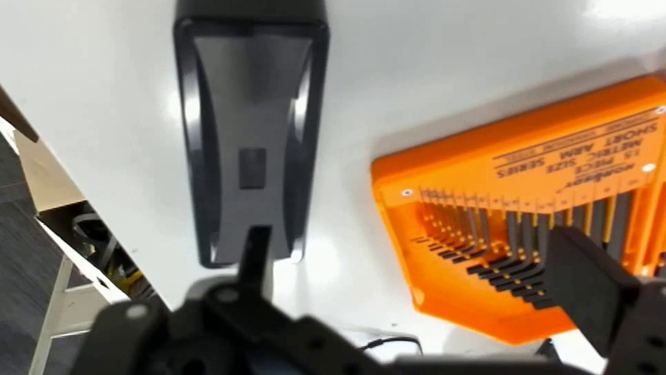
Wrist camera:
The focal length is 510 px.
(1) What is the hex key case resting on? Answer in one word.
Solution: Table
(2) camera to pixel (x=58, y=302) distance pls
(in m)
Solution: 1.270 metres
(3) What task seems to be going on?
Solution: Picking up or sorting items on a table
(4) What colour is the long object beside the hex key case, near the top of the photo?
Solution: The long object is black and dark grey.
(5) How far is pixel (x=603, y=178) from where the picture was taken? (in m)
Solution: 0.244 metres
(6) What's the distance to pixel (x=606, y=40) from the camera position? (in m)
Solution: 0.210 metres
(7) farther from camera: the orange hex key case near (x=503, y=213) than pixel (x=63, y=311)? Reply YES or NO.
Solution: NO
